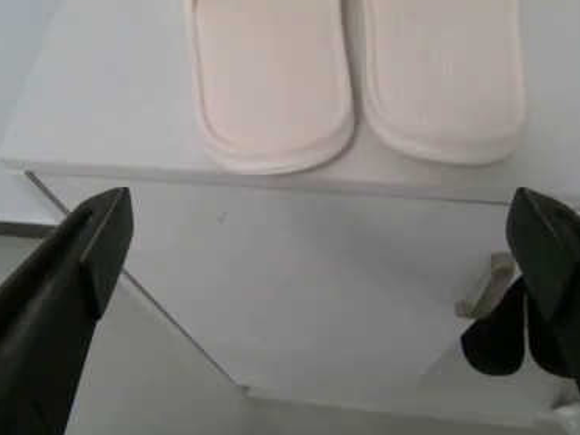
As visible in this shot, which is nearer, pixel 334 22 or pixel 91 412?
pixel 334 22

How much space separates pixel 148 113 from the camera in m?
0.295

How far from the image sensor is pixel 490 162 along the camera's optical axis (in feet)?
0.854

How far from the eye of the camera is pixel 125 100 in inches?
11.88

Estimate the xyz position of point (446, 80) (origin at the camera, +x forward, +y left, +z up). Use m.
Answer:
(0.290, -0.088, 0.078)

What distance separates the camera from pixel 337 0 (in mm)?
331

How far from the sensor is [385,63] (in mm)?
300

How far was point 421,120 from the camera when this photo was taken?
276mm

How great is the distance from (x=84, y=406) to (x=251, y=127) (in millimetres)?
974

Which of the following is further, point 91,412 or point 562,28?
point 91,412

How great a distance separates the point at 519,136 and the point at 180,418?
37.66 inches

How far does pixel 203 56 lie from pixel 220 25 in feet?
0.091

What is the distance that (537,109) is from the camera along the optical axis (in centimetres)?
27.6

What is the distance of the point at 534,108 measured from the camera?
27.7cm

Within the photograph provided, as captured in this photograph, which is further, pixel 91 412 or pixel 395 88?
pixel 91 412

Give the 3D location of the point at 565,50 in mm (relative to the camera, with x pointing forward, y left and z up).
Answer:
(295, -159, 97)

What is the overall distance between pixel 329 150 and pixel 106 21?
0.185 m

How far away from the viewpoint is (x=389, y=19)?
1.041 ft

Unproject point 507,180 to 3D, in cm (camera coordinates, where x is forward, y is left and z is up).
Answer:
(25.6, -10.9, 1.9)

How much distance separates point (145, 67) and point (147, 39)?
0.084 ft

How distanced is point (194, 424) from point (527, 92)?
951mm
